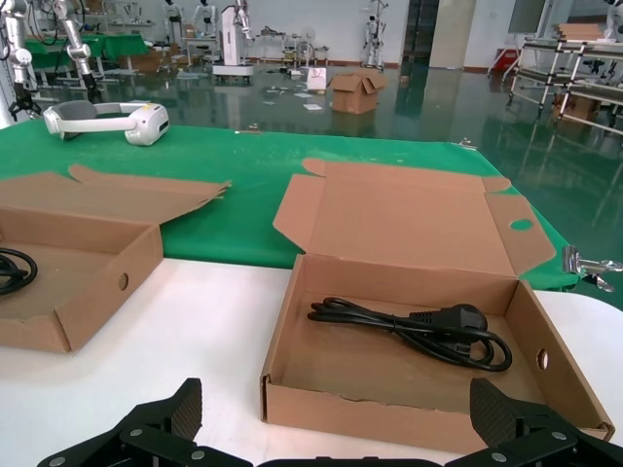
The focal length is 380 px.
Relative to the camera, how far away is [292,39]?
19.499 ft

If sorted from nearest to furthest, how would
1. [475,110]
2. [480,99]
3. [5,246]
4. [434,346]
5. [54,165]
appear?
1. [434,346]
2. [5,246]
3. [54,165]
4. [475,110]
5. [480,99]

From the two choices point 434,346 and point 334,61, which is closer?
point 434,346

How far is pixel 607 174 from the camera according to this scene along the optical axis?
301.5cm

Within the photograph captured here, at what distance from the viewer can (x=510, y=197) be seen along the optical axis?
0.52 metres

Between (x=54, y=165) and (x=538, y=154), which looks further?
(x=538, y=154)

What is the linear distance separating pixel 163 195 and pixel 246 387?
0.40 metres

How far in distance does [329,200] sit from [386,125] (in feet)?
11.08

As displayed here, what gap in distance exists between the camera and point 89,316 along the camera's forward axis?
1.200 feet

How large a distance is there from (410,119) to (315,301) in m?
3.80

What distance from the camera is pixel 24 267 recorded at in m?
0.47

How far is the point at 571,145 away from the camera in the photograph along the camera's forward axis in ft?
11.66

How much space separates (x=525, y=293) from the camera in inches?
15.03

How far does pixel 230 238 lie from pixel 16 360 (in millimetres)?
261

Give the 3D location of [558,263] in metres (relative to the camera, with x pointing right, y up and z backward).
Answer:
(0.332, -0.038, -0.511)

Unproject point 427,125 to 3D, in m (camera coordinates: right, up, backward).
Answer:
(1.116, 1.065, -3.706)

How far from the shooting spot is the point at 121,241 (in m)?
0.49

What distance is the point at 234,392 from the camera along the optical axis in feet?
1.06

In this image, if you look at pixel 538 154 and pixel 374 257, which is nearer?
pixel 374 257

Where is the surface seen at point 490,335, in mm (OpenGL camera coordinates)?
(156, -88, -335)

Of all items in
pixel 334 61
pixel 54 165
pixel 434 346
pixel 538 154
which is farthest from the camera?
pixel 334 61

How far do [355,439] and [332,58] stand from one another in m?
6.42

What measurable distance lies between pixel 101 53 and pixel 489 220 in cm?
598.4
